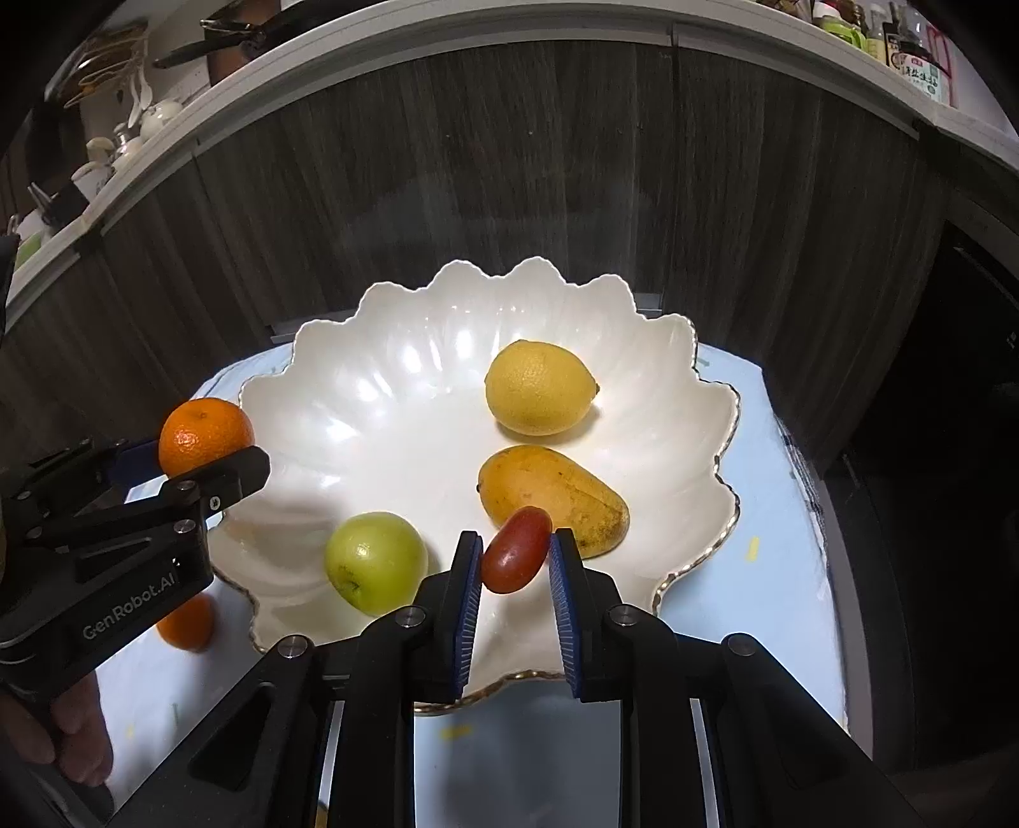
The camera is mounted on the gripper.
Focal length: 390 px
Q: If this photo were flipped vertically, top to bottom, would the lemon be on the right or left side of the green apple?
A: right
Q: To list the orange located at (204,439) ahead of the lemon when naming things across the image from one edge to the other, which edge, right or left, do you begin at?
A: left
Q: Suppose you skip the orange located at (204,439) except when it is nearer the camera than the mango. Do you skip the orange located at (204,439)?
A: no
Q: Suppose you tipped the photo onto its side so its top edge faced right. Which of the green apple or the lemon would sit nearer the left edge?
A: the green apple
Q: Would cropping away the left half of the photo leave the orange located at (204,439) in it?
A: no
